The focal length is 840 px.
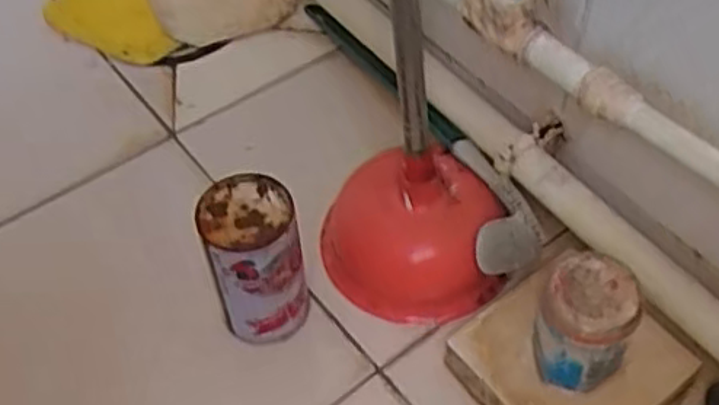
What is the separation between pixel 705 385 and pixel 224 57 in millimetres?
556

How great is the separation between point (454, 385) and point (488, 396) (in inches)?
1.39

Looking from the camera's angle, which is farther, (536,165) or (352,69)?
(352,69)

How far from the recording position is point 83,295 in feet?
2.386

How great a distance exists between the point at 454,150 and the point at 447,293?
112 millimetres

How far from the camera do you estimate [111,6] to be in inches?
35.00

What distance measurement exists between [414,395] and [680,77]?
0.293m

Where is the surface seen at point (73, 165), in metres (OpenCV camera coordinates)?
(-0.267, -0.035, 0.812)

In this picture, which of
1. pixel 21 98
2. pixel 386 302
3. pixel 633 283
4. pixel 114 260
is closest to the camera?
pixel 633 283

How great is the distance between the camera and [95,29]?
89.9 cm

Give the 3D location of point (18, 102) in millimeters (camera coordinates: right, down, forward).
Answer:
(-332, -98, 850)

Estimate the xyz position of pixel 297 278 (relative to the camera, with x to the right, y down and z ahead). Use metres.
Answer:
(-0.044, 0.055, 0.616)

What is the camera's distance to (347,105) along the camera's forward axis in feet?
2.862

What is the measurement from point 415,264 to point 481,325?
80mm

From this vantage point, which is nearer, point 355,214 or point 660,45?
point 660,45

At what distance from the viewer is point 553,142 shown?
65.3cm

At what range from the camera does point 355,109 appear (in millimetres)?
872

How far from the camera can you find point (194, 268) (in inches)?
28.67

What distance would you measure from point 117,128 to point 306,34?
212mm

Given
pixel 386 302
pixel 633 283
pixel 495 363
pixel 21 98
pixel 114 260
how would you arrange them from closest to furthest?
pixel 633 283, pixel 495 363, pixel 386 302, pixel 114 260, pixel 21 98

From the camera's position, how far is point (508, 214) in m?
0.619

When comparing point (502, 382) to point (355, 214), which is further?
point (355, 214)

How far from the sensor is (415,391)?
61.8 centimetres
